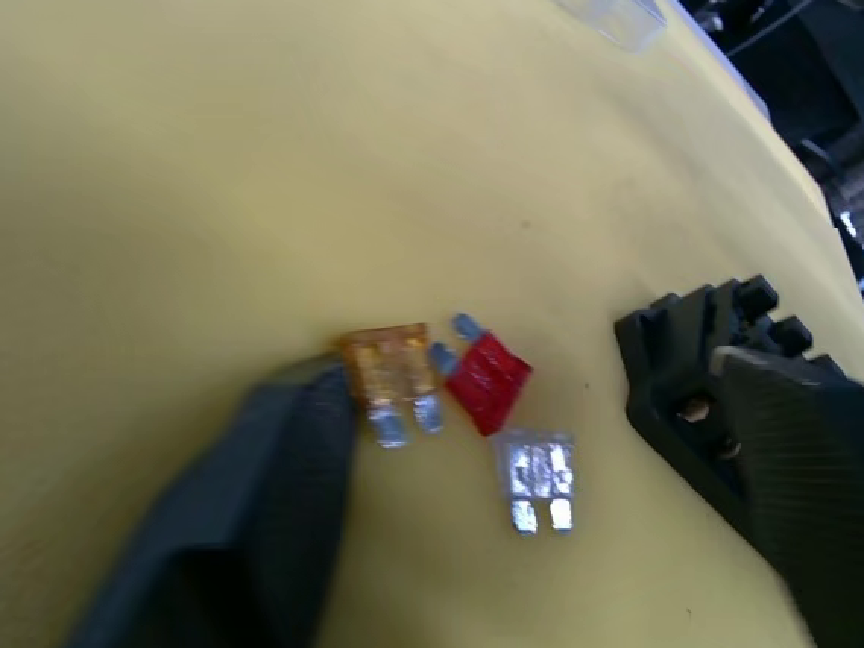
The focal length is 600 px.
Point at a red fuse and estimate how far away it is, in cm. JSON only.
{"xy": [488, 381], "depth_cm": 11.7}
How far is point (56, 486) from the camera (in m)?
0.067
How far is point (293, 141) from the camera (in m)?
0.117
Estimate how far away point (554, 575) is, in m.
0.105
